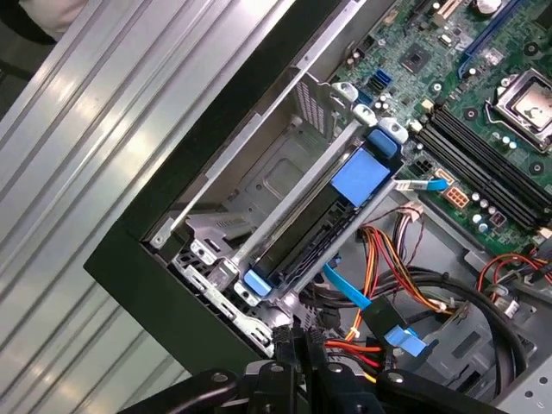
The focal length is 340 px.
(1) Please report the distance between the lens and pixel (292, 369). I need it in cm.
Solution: 11.2 centimetres
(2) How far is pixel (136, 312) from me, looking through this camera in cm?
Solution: 19.3 centimetres
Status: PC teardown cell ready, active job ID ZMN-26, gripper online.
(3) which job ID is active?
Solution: The active job ID is ZMN-26.
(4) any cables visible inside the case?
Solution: Yes, there are several cables inside the case.
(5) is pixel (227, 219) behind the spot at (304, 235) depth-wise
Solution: yes
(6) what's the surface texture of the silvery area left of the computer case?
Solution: It's ribbed, with parallel ridges and grooves.
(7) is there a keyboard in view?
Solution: No, there's no keyboard in view.
